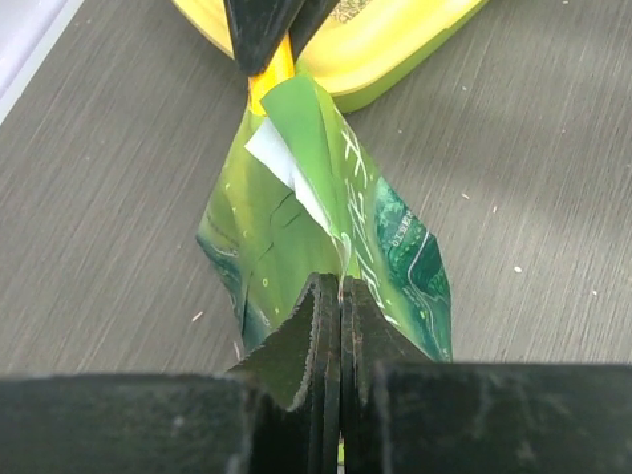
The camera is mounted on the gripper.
**Question:** Determine whether pixel (280, 125) is located at a distance greater than 42 cm from the camera.
**Answer:** No

**Question:** What depth would a depth sensor at the camera report for pixel (113, 298) (centimeters)?
**Answer:** 46.7

**Question:** Looking at this photo, what's the depth of pixel (444, 145) (centimeters)?
**Answer:** 45.6

